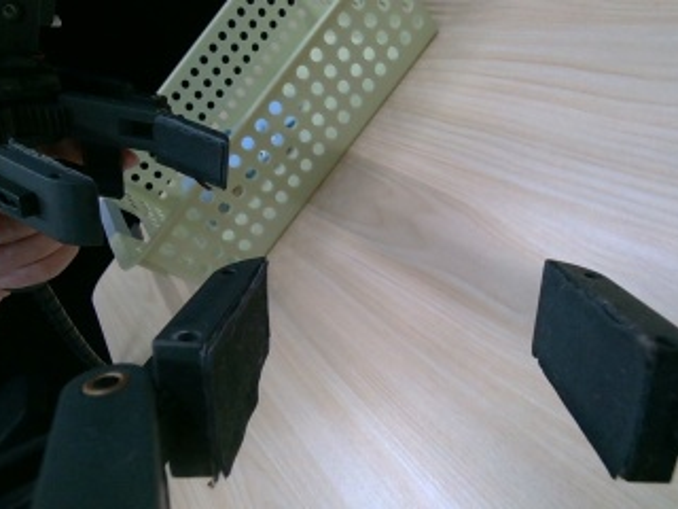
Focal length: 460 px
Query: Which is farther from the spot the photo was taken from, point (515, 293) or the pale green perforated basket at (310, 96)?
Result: pale green perforated basket at (310, 96)
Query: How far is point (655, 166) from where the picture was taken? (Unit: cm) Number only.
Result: 20.2
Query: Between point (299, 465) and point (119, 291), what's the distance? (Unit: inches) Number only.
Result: 13.3
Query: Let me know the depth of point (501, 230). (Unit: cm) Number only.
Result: 23.9
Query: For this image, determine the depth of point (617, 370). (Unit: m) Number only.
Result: 0.070
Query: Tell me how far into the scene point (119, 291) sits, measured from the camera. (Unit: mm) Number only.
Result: 504
